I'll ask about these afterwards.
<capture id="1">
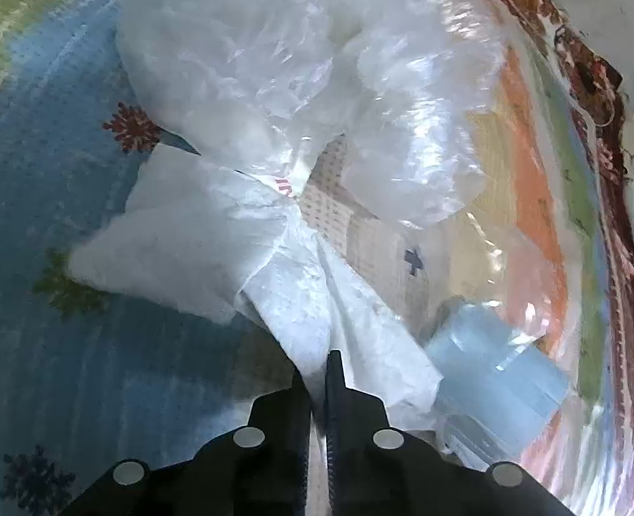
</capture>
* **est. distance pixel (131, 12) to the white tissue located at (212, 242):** 0.068 meters
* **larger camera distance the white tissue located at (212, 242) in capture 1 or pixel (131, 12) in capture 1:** the white tissue located at (212, 242) in capture 1
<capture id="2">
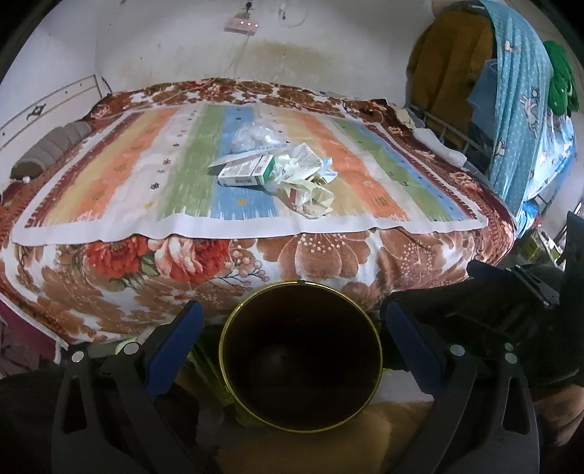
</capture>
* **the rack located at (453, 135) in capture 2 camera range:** 0.959 meters
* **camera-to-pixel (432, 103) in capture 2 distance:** 1.048 meters
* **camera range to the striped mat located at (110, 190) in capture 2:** 0.347 meters
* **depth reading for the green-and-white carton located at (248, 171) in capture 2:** 0.406 meters
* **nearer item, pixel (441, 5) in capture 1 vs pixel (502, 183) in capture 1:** pixel (441, 5) in capture 1
